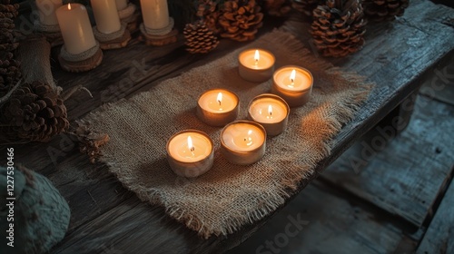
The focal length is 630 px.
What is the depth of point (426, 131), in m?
0.81
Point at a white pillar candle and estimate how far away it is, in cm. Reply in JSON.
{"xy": [75, 28], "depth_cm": 61.5}
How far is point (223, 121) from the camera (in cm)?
58.0
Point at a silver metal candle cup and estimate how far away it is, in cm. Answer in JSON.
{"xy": [191, 166], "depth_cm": 52.7}
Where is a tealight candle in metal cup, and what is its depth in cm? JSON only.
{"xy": [190, 152], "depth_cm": 54.4}
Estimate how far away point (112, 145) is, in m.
0.56
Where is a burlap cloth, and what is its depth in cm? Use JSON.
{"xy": [225, 180], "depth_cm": 53.5}
